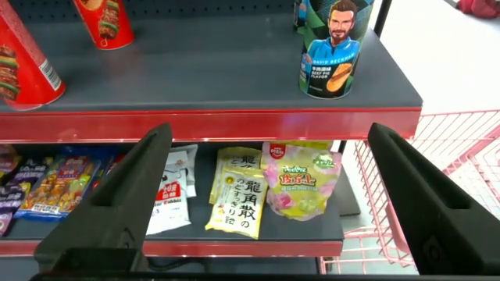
- Can you tell whether the packets is broader than 20 centimeters?
- no
- What's the real length of the packets, longest dimension? No need to be exact.
- 18 centimeters
- How far is the packets from where the picture was taken? No need to be exact.
- 71 centimeters
